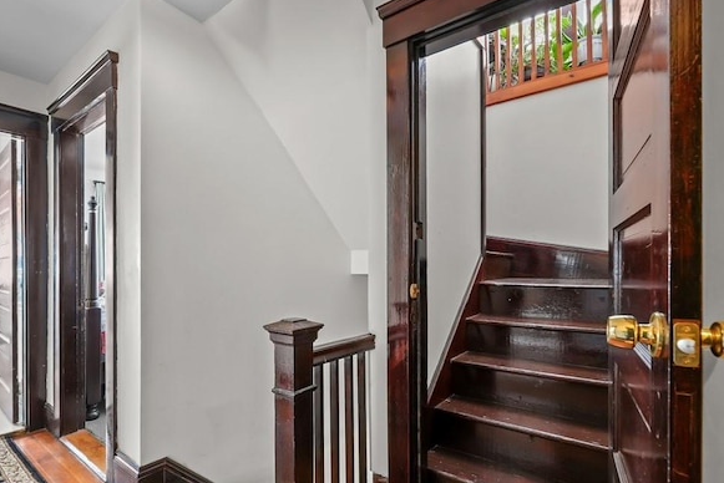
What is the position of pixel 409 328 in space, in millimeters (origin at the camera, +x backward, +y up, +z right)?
(-1535, -328, 178)

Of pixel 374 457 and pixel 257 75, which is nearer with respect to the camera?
pixel 374 457

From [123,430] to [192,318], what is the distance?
59 centimetres

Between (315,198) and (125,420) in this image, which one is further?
(315,198)

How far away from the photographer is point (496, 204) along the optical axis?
3295mm

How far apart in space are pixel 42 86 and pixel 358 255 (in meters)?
2.45

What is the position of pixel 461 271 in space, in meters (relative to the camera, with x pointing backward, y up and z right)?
(-2.28, -0.17, 0.55)

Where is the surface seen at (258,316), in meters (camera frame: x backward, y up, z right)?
(-2.41, -0.45, -0.62)

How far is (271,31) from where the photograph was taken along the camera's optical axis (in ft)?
6.44

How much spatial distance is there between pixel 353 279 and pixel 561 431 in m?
1.57

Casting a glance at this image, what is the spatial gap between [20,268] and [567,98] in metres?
4.01

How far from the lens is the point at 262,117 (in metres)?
2.41

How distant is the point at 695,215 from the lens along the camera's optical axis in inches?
20.6

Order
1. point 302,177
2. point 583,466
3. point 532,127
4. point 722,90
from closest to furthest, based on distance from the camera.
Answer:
1. point 722,90
2. point 583,466
3. point 302,177
4. point 532,127

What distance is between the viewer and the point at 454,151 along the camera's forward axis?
7.52ft

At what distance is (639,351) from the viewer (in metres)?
0.84

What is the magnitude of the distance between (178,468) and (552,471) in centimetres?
164

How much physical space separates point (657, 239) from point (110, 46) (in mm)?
2478

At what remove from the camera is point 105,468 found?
213 cm

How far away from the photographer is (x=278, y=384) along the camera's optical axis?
1302mm

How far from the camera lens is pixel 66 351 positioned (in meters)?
2.60

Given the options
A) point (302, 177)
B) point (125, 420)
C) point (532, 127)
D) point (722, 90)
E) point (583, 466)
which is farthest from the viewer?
point (532, 127)

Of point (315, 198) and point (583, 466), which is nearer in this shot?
point (583, 466)
